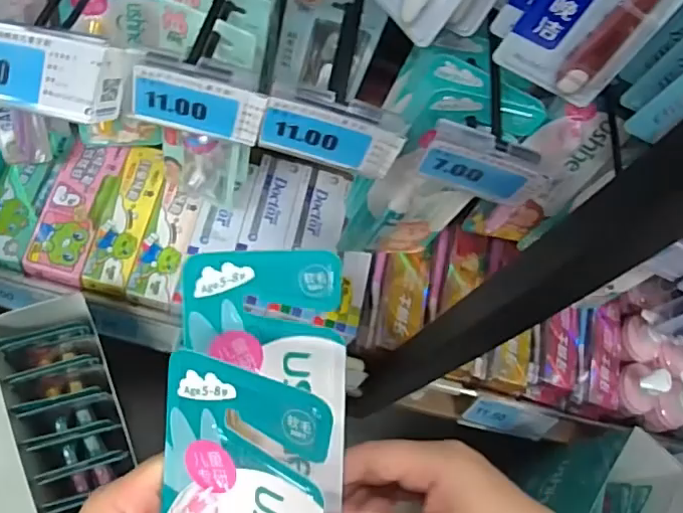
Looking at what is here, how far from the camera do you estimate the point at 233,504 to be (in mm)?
242

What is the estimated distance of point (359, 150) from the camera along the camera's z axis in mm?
304

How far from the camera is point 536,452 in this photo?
0.693 meters

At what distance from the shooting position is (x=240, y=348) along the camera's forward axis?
0.914 feet

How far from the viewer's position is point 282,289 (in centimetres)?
27.8

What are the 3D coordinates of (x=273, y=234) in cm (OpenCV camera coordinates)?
(-6.2, -2.0, 56.7)

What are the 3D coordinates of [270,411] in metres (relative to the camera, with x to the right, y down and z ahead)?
(-0.026, 0.058, 0.226)

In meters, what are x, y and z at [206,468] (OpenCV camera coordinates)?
(-0.056, 0.088, 0.243)

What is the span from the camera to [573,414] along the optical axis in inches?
24.48

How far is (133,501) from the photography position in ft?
0.797

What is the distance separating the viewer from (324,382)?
28.8cm

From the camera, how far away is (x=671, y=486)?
510mm
